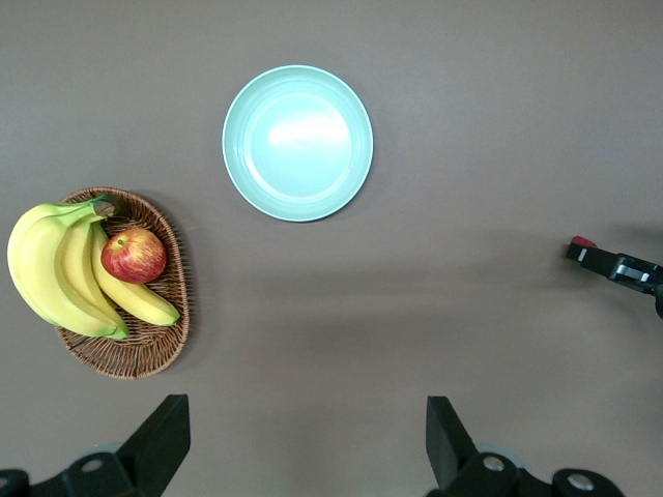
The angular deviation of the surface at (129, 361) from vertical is 62 degrees.
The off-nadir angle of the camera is 10 degrees.
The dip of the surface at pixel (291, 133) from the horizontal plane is 1 degree.
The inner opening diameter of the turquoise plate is 19 cm.
